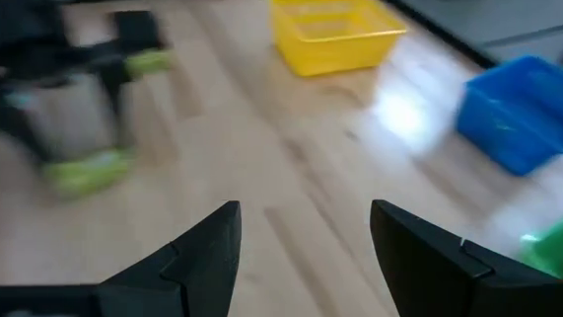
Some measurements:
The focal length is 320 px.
Operator: Pixel 35,68 is how far from the camera, in centimeters? Tell me briefly.
Robot: Looking through the camera, pixel 35,68 is about 23.4 centimetres away.
Operator: what's the gap in depth from pixel 40,43 to pixel 540,227
(Unit: centimeters) Use a full sentence.
Robot: The depth offset of pixel 540,227 relative to pixel 40,43 is 6.4 centimetres.
Operator: distance pixel 35,68 and pixel 540,227
(Unit: centimeters) Tell me briefly.
Robot: Pixel 35,68 and pixel 540,227 are 44.2 centimetres apart.
Operator: Nearer to camera: pixel 368,260, or pixel 504,188? Use a full sentence.
Robot: Of pixel 368,260 and pixel 504,188, the lower depth value goes to pixel 368,260.
Operator: Using depth, how far is pixel 504,188 from pixel 368,260, in centimeters? Use a full sentence.
Robot: Measured point to point, pixel 504,188 and pixel 368,260 are 17.7 centimetres apart.
Operator: What distance separates pixel 103,72 from the camera, in centimeters? Tell me briefly.
Robot: Measured from the camera, pixel 103,72 is 24.6 centimetres away.
